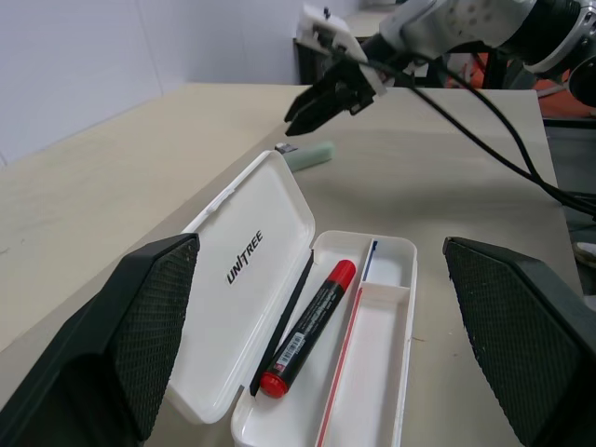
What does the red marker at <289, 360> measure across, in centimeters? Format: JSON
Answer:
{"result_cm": 1.6}
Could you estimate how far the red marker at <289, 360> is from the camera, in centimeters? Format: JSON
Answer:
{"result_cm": 21.5}
